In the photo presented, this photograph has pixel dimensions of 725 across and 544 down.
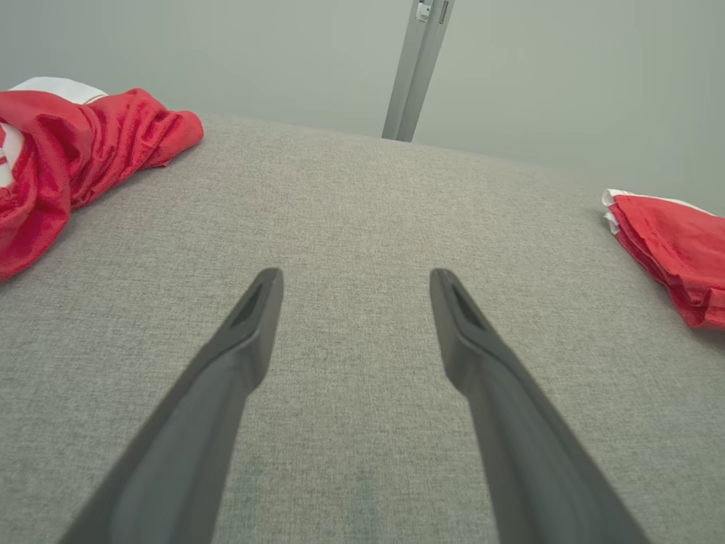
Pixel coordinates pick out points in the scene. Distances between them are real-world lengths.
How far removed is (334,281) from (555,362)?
13.7cm

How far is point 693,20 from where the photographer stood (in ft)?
2.120

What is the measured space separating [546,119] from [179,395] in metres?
0.865

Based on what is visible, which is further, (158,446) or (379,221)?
(379,221)

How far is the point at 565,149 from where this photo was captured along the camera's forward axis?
2.646ft

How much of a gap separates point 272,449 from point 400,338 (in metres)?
0.087

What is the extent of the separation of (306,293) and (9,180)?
167mm

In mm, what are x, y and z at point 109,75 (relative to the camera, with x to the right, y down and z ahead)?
(-426, -331, 576)

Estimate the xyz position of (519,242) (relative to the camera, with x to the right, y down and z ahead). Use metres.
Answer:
(0.125, -0.024, 0.300)

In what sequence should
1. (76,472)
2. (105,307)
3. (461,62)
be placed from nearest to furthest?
(76,472) < (105,307) < (461,62)

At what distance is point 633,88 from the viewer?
0.729 meters

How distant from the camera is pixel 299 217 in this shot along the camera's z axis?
263 mm

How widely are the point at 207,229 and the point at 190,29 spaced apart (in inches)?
20.06

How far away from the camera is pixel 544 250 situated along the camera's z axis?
299 mm

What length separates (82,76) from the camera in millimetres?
569

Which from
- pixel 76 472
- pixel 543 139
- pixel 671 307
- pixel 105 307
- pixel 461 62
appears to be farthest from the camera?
pixel 543 139

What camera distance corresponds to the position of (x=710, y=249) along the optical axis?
28.0cm

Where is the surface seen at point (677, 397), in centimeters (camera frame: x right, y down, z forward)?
(18.7, 7.5, 22.3)

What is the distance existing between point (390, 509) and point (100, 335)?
153mm

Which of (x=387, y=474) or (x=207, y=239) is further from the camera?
(x=207, y=239)

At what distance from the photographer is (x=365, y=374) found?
188 millimetres

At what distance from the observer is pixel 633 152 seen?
0.832 metres

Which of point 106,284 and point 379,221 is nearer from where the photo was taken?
point 106,284
